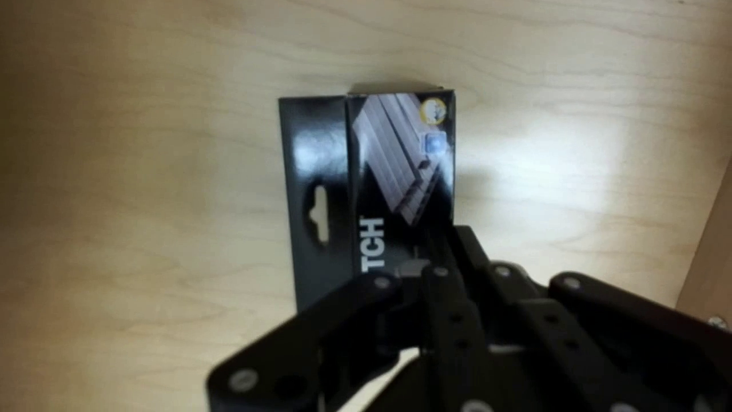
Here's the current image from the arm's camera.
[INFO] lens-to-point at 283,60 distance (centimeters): 18
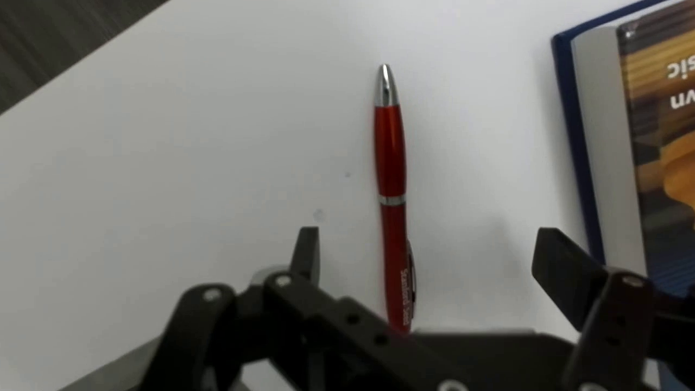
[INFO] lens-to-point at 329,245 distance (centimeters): 19
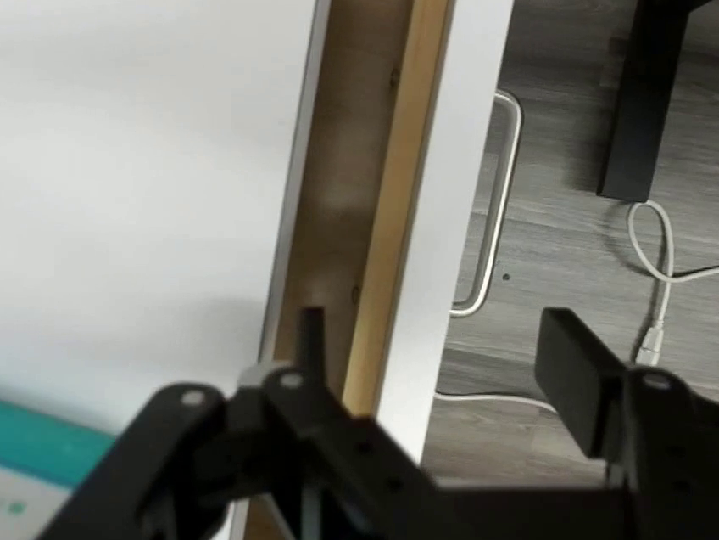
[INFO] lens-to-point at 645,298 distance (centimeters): 105
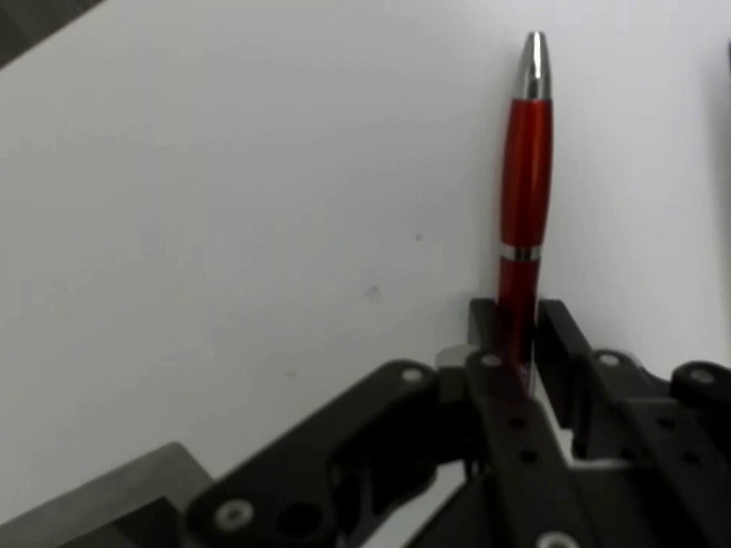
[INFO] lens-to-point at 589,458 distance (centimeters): 12
